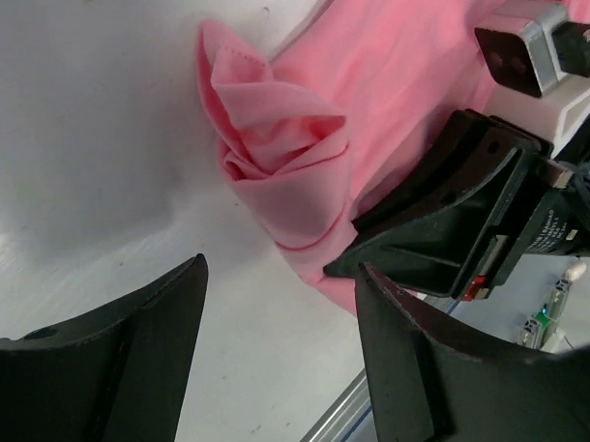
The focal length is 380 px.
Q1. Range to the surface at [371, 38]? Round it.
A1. 18 cm

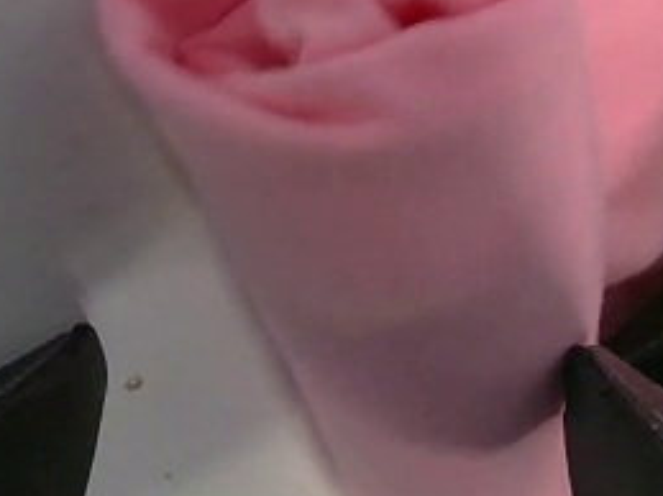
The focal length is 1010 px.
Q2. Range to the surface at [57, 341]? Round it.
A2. 14 cm

